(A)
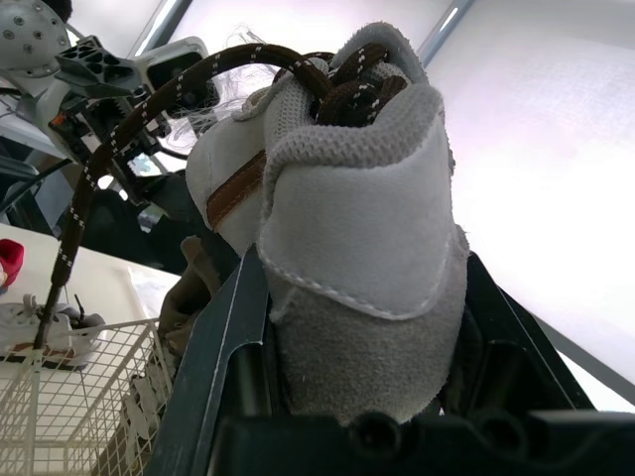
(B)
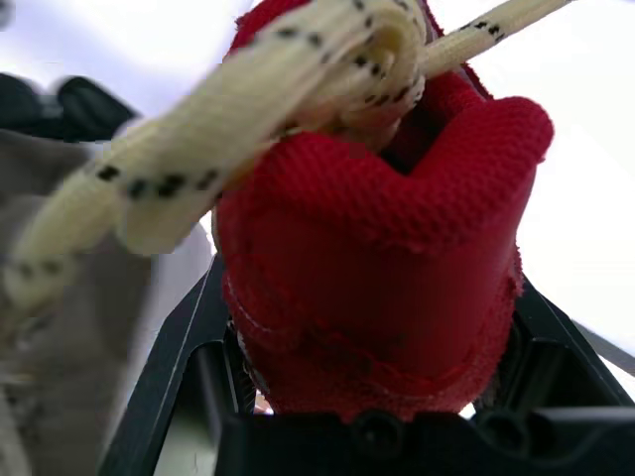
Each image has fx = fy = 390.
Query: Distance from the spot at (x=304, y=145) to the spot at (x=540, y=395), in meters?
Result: About 0.059 meters
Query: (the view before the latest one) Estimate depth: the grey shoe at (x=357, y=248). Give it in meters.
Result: About 0.059 meters
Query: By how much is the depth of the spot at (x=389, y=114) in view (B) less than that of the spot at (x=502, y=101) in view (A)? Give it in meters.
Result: 0.899 meters
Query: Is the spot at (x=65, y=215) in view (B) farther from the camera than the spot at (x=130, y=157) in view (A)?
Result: No
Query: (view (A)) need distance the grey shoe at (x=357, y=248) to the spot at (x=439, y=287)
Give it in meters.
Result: About 0.016 meters
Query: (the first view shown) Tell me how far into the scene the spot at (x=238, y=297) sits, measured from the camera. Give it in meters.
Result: About 0.070 meters
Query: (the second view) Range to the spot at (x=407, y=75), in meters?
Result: About 0.061 meters
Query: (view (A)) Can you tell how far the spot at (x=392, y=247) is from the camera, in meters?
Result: About 0.060 meters
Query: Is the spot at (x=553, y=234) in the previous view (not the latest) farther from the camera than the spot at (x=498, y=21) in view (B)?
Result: Yes
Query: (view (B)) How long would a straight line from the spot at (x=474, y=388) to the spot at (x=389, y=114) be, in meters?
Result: About 0.049 meters
